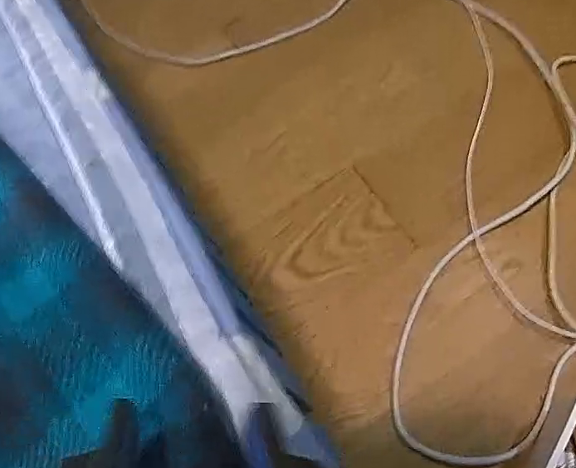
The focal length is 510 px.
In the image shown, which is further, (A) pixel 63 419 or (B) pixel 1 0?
(B) pixel 1 0

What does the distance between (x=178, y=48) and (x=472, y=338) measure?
0.516 meters

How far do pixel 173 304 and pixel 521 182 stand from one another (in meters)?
0.425

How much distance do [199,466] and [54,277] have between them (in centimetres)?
7.7

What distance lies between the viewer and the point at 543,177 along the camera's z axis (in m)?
0.470

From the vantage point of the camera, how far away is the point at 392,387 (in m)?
0.426

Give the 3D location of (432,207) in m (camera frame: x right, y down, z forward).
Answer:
(0.142, -0.026, 0.483)

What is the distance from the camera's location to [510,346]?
16.41 inches

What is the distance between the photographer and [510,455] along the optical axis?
38.1cm

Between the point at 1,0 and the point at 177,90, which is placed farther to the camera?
the point at 177,90

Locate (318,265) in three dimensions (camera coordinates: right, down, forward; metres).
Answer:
(0.029, 0.029, 0.485)

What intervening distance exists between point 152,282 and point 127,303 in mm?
14

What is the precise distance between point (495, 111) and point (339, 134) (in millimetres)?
176

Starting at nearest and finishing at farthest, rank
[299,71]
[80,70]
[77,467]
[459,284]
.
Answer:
[77,467] → [80,70] → [459,284] → [299,71]

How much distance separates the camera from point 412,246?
473mm

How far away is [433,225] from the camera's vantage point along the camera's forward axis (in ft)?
1.563

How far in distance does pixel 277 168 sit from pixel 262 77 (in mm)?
135

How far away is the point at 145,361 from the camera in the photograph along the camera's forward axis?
0.138 m

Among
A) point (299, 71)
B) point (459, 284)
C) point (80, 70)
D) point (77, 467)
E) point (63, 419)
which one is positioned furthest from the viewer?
point (299, 71)

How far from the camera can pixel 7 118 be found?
20.8cm

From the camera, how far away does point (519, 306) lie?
429 mm

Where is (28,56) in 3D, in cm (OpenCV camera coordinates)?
(-13.2, -9.7, 23.1)

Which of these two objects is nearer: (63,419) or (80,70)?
(63,419)
